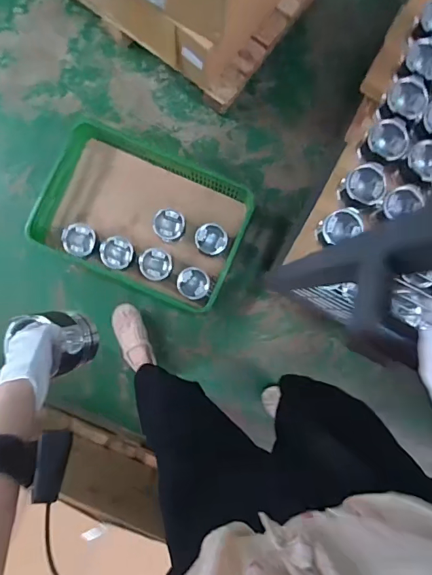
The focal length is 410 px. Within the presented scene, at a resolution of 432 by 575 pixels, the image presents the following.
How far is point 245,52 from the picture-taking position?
4.297 feet

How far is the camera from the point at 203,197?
1.378 meters

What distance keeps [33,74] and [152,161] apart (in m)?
0.502

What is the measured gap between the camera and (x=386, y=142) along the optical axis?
1057 mm

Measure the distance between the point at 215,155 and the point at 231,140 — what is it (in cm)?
7.7

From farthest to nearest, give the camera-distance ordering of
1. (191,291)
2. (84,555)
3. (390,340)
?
1. (191,291)
2. (84,555)
3. (390,340)

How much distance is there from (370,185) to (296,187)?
430 mm

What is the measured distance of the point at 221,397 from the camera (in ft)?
4.533

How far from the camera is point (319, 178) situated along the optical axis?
1.375 meters

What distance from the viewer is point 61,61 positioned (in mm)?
1387

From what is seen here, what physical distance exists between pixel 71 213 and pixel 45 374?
38.32 inches

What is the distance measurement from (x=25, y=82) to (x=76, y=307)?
778mm

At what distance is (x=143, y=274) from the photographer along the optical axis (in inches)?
50.29

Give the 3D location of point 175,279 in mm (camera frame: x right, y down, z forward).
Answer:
(-128, -26, 1305)

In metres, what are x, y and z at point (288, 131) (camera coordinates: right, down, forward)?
(0.246, -0.534, 1.394)

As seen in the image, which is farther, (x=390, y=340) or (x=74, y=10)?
(x=74, y=10)

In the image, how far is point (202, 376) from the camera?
1.389m

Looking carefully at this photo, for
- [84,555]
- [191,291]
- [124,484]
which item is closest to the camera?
[84,555]

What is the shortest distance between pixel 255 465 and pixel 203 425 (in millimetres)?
113

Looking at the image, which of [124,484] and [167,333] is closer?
[124,484]

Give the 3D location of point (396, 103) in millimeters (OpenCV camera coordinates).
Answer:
(446, -456, 1013)

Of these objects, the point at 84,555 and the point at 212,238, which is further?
the point at 212,238

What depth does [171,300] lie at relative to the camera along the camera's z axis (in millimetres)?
1336
